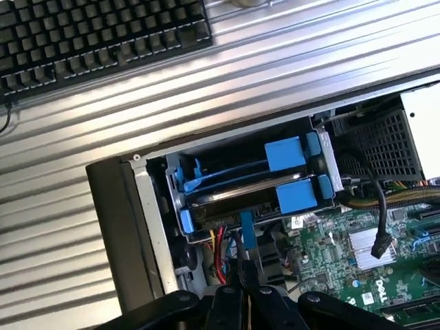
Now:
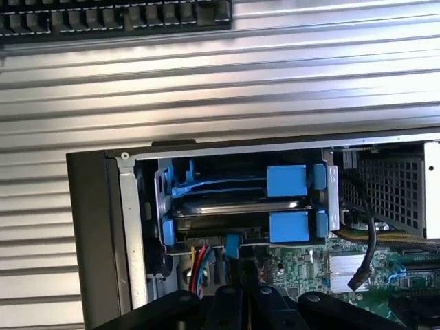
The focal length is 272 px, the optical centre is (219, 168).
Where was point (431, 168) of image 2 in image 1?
[412, 114]
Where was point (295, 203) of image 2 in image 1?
[298, 175]
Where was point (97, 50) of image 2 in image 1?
[98, 88]
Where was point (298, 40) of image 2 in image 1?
[274, 42]
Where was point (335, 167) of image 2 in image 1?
[326, 133]
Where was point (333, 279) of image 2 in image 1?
[359, 257]
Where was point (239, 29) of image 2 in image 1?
[221, 44]
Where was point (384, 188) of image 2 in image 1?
[379, 148]
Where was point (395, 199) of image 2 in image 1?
[391, 155]
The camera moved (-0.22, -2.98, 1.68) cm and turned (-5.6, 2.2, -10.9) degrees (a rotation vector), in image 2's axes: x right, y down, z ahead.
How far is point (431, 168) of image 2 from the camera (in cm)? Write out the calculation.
Match in image 1: (412, 114)
Lens distortion: small
Without the rotation = (412, 114) rotated by (5.6, -2.2, 10.9) degrees = (409, 124)
Shift in y = 124 - 168 = -44 px
Pixels from centre = 124 - 168 = -44 px
Depth = (focal length * move down - pixels from centre * move ahead) / shift = (272 * (-2.98) - (-44) * 1.68) / (-44) = (-810.56 - (-73.92)) / (-44) = -736.64 / (-44) = 16.7 cm
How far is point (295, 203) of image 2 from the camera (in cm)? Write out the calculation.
Match in image 1: (298, 175)
Lens distortion: small
Without the rotation = (298, 175) rotated by (5.6, -2.2, 10.9) degrees = (287, 162)
Shift in y = 162 - 203 = -41 px
Pixels from centre = 162 - 168 = -6 px
Depth = (focal length * move down - pixels from centre * move ahead) / shift = (272 * (-2.98) - (-6) * 1.68) / (-41) = (-810.56 - (-10.08)) / (-41) = -800.48 / (-41) = 19.5 cm
